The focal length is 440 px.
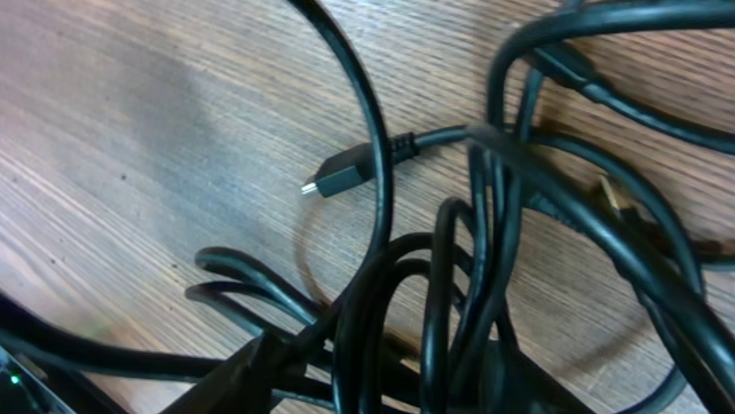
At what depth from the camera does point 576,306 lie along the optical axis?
162 mm

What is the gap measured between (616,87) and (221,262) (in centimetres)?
21.7

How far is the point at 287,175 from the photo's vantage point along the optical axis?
0.211 metres

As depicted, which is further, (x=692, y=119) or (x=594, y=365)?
(x=594, y=365)

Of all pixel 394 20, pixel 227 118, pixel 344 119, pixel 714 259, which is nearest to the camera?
pixel 714 259

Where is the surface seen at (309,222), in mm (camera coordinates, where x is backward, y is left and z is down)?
(-214, 28, 8)

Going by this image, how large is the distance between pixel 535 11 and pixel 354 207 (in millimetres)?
106

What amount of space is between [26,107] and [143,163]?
4.77 inches

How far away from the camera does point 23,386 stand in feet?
1.398

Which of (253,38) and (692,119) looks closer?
(692,119)

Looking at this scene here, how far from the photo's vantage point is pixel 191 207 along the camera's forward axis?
255 mm

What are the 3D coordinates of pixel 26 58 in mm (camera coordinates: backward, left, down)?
(-286, 222, -97)

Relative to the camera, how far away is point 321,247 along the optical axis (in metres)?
0.216

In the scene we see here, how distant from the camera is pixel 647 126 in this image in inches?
5.03

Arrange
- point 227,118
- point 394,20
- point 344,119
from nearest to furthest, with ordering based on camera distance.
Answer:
point 394,20, point 344,119, point 227,118

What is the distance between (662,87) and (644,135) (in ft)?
0.049

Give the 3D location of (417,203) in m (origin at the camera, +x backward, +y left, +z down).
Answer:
(-0.181, -0.021, -0.001)

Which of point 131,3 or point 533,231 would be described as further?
point 131,3

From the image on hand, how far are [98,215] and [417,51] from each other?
26.7cm

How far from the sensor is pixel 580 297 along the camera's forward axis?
16.0cm

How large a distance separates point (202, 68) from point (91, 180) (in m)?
0.146

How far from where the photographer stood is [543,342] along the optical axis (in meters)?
0.174

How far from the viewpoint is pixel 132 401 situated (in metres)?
0.398
